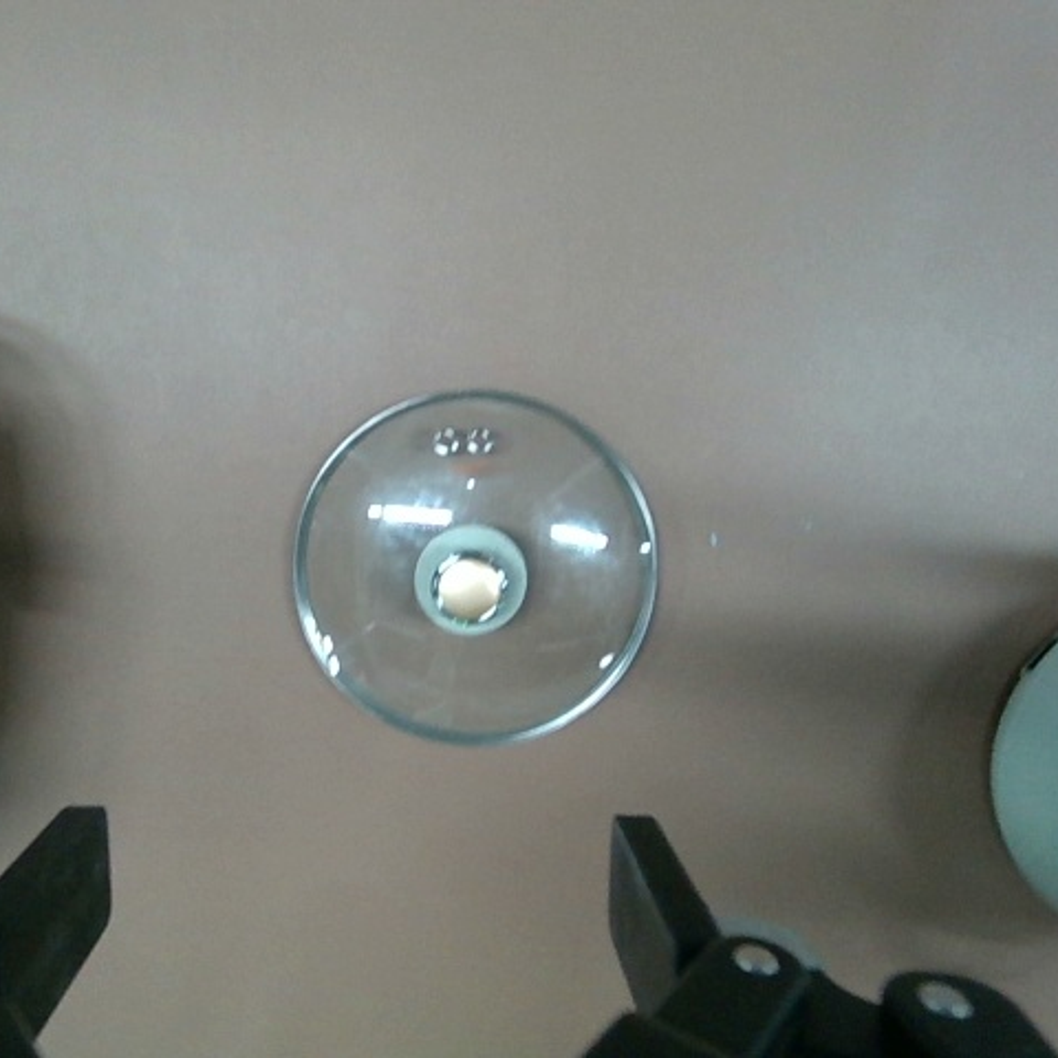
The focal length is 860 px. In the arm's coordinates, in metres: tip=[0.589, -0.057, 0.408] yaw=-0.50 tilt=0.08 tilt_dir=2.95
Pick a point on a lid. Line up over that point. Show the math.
Lid: pixel (479, 545)
Going straight down, the gripper lands at: (442, 573)
Offset right in the picture ≈ 0.022 m
Offset up in the picture ≈ 0.016 m
Picture right, in the arm's axes = (cos(yaw), sin(yaw)) = (cos(-0.50), sin(-0.50)) = (0.878, -0.479)
Picture up, in the arm's axes = (-sin(yaw), cos(yaw)) = (0.479, 0.878)
Move = offset right × picture right + offset up × picture up = 0.022 × (0.878, -0.479) + 0.016 × (0.479, 0.878) = (0.027, 0.004) m
Goal = tip + move = (0.589, -0.057) + (0.027, 0.004) = (0.616, -0.053) m
Length of the move = √(0.027² + 0.004²) = 0.027 m
Already lined up (within 0.02 m)? 0.027 ≥ 0.02, so no
